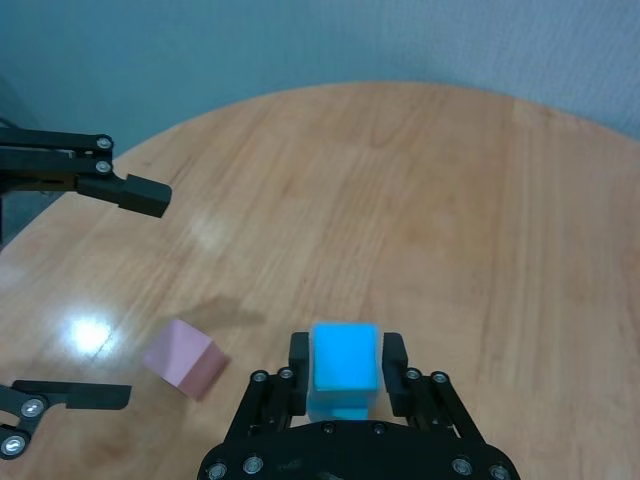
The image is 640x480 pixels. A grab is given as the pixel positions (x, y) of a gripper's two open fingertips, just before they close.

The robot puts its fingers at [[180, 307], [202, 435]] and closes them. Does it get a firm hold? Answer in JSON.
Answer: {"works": true}

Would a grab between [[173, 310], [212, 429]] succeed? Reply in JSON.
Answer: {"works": true}

